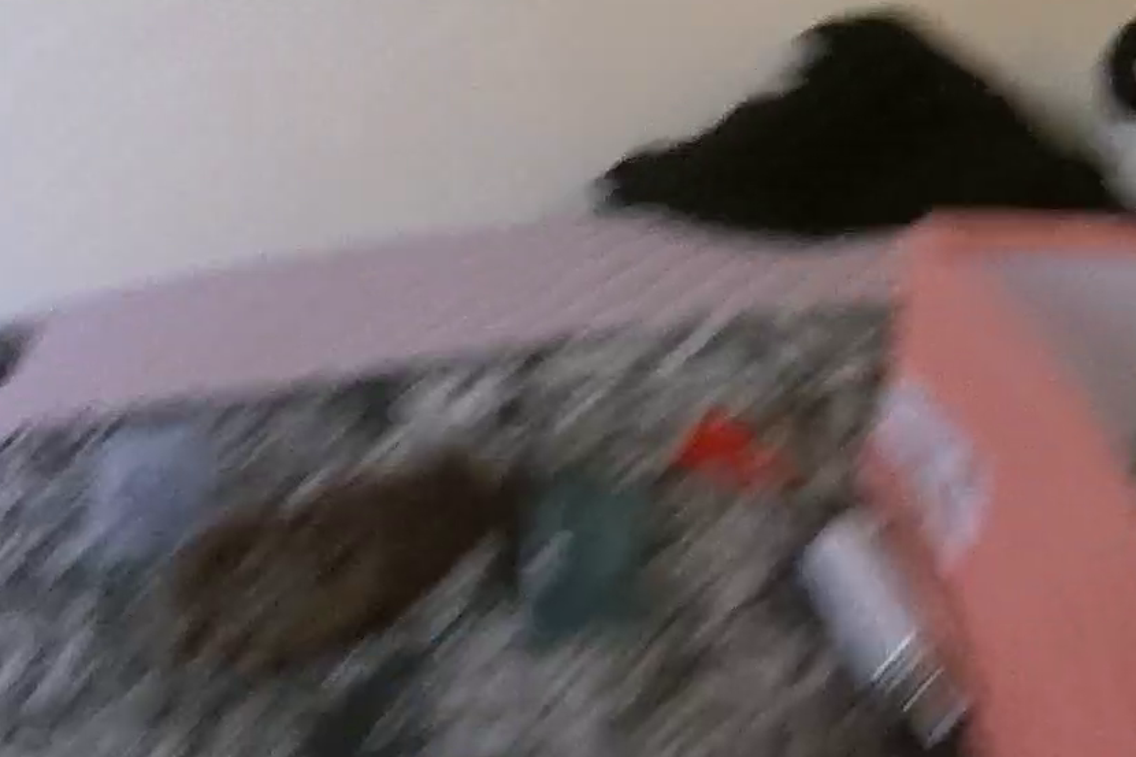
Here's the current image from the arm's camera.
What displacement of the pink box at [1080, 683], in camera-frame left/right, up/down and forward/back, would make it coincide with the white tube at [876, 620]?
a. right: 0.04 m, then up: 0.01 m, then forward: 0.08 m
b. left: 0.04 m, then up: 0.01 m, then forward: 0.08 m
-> b
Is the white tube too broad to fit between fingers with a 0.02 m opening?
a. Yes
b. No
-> a
